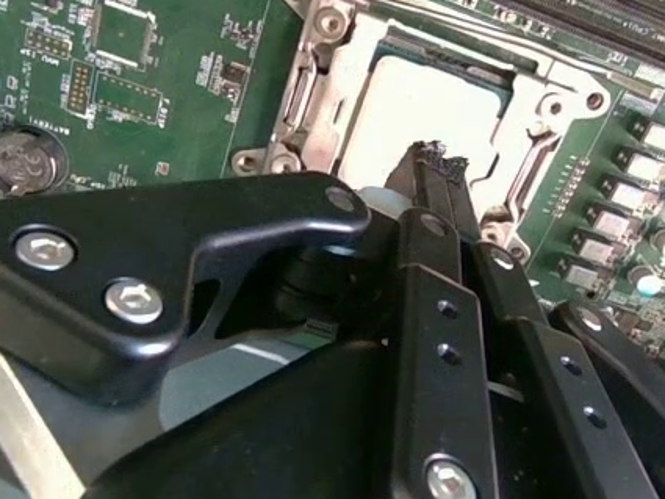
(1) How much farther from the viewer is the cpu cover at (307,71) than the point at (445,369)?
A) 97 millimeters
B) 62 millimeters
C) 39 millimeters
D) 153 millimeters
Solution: A
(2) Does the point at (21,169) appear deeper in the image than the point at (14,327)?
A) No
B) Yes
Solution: B
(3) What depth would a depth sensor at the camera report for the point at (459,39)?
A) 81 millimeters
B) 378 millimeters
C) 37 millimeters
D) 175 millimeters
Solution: D
